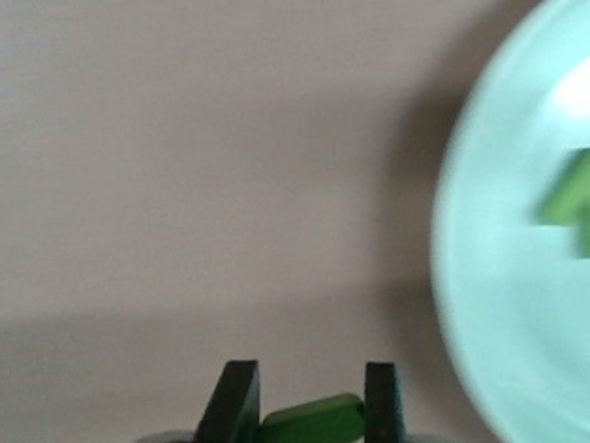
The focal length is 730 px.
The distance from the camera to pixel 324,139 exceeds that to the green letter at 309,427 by 8.4 cm.
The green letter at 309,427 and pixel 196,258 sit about 9.8 cm from each other.
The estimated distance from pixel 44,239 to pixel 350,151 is 10.2 cm.
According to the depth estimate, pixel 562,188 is 24.5 cm from the camera.
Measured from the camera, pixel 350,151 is 24.4 cm away.
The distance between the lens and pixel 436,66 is 24.2 cm.
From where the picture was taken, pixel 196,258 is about 24.5 cm away.
